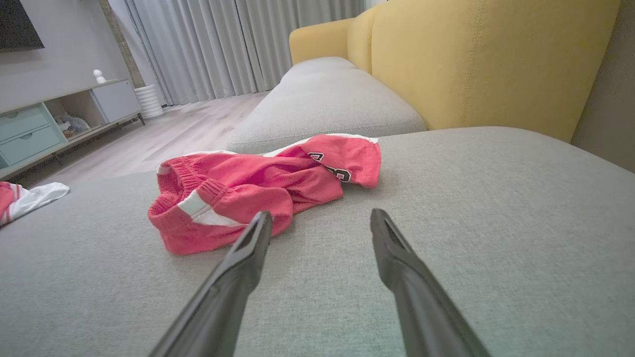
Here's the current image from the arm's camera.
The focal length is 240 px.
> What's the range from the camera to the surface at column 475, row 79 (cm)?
Around 50.6 centimetres.
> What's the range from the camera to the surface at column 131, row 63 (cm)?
Around 276.5 centimetres.
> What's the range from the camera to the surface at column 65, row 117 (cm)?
Around 203.5 centimetres.
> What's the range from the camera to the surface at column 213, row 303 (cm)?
Around 6.5 centimetres.
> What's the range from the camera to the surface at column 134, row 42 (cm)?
Around 311.8 centimetres.
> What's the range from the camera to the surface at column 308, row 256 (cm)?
Around 20.9 centimetres.
